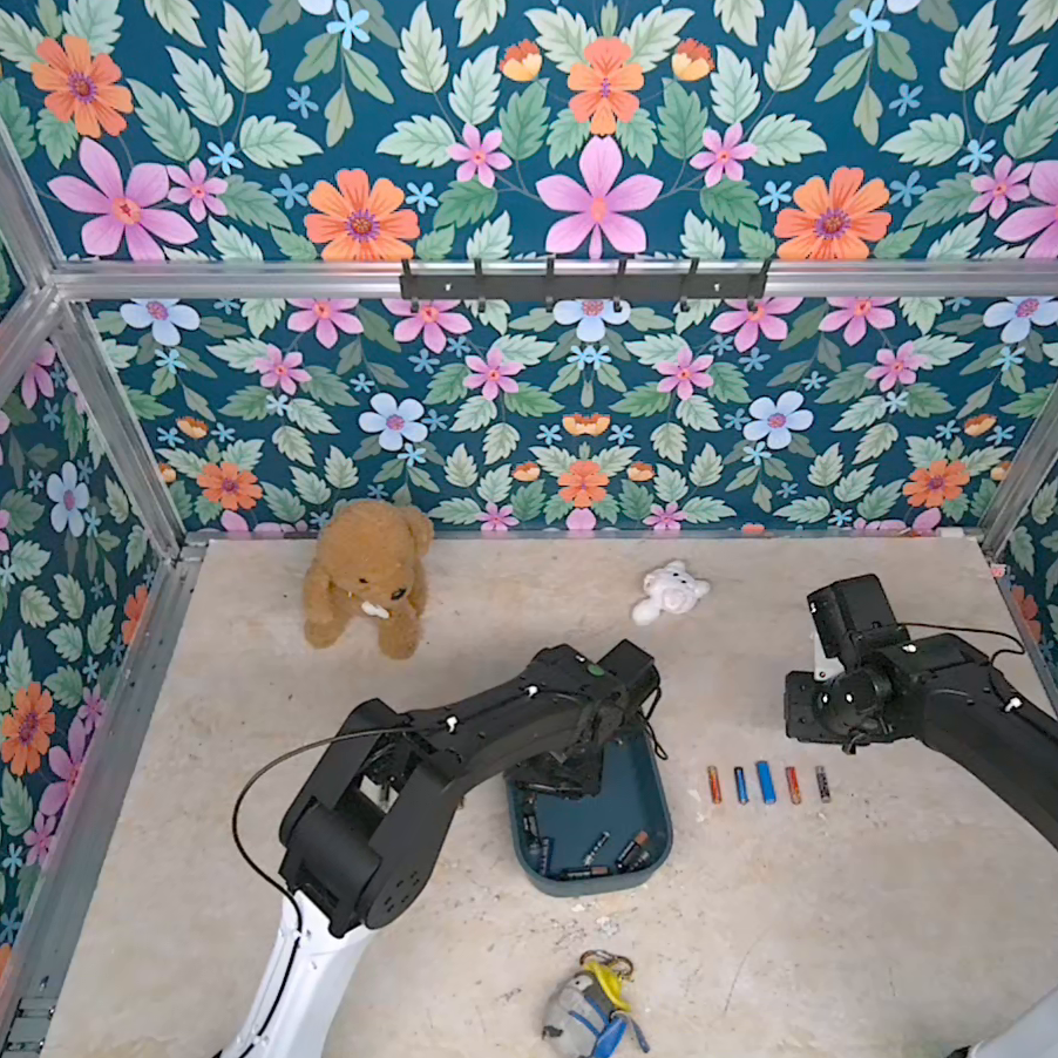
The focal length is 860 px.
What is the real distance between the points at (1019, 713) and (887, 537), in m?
0.729
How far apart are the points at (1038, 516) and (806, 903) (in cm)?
65.4
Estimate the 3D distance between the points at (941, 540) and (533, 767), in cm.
73.4
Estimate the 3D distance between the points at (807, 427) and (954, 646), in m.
0.546
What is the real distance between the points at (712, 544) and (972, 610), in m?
0.354
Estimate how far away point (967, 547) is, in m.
1.237
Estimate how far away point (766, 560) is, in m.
1.221
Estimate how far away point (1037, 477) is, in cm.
116.2
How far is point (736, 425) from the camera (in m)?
1.132
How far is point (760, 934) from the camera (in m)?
0.876
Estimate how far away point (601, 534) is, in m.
1.261
